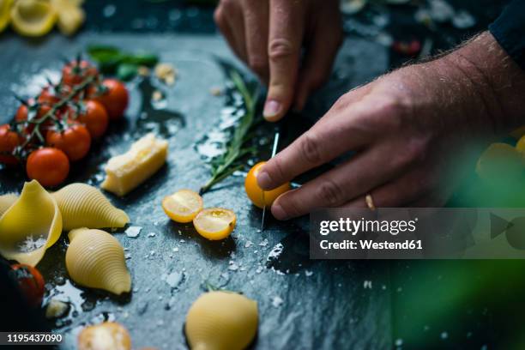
The red cherry tomato at pixel (70, 141) has a width of 2.9 cm.
In reality, the yellow cherry tomato at pixel (258, 191) is 2.5 cm wide.
Seen from the camera, the rosemary sprig lies at a depth of 52.6 cm.
Measured along its longest side, the conchiglie pasta shell at pixel (87, 208) is about 4.7 cm.
A grasp on the halved yellow tomato at pixel (214, 223) requires a jaw opening of about 2.4 cm.
The physical width of the chunk of parmesan cheese comes out to 2.1 cm.
